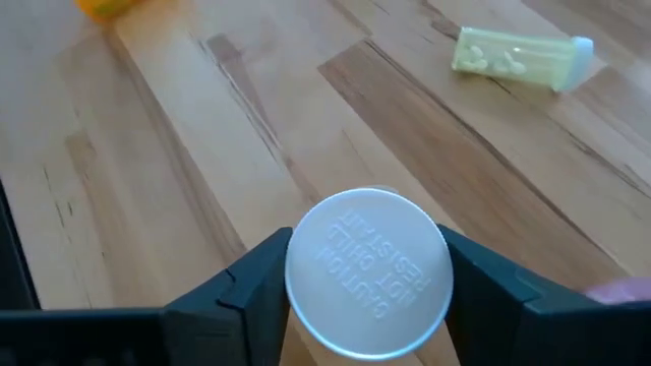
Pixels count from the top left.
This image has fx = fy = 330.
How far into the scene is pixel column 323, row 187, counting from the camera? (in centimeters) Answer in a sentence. In camera coordinates, pixel column 323, row 187 has a depth of 17 cm.
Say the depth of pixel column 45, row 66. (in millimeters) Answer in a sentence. Pixel column 45, row 66 is at a depth of 211 mm.
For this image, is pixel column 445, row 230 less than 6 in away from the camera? yes
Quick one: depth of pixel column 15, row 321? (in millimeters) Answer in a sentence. Pixel column 15, row 321 sits 34 mm from the camera.
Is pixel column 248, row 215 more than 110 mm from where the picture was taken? yes
